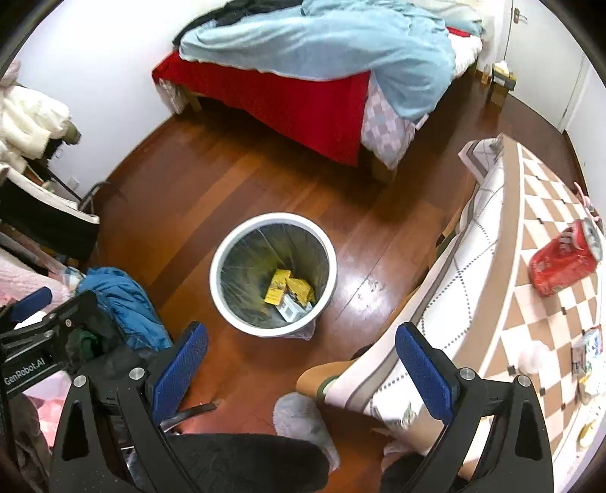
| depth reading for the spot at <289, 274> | 64 centimeters |
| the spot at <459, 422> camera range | 4 centimeters |
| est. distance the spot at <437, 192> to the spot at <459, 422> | 92 centimeters |
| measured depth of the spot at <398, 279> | 67 centimeters |
